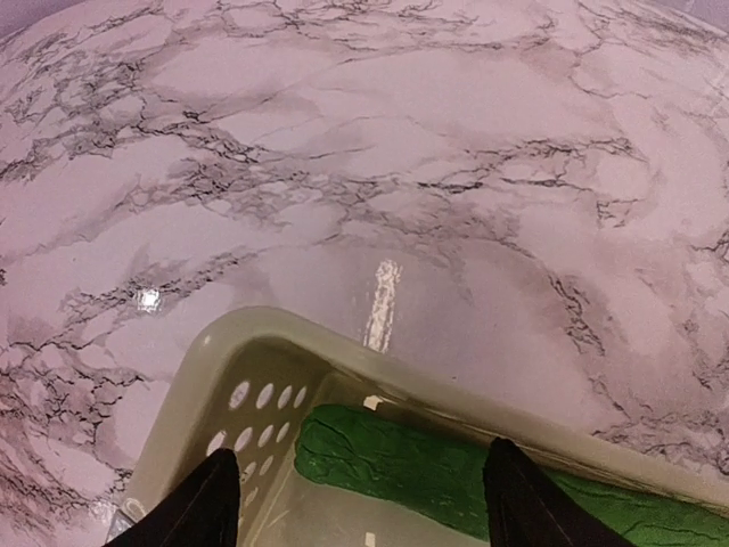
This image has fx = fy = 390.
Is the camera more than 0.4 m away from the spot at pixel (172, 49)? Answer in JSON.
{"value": false}
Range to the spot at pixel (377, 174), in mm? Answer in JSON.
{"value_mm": 182}
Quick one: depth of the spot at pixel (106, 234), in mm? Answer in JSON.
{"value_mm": 195}
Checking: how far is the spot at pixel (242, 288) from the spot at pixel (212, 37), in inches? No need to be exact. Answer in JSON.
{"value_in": 8}
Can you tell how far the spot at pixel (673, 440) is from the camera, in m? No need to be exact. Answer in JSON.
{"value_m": 0.13}
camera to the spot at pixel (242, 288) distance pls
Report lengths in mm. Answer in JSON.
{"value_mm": 174}
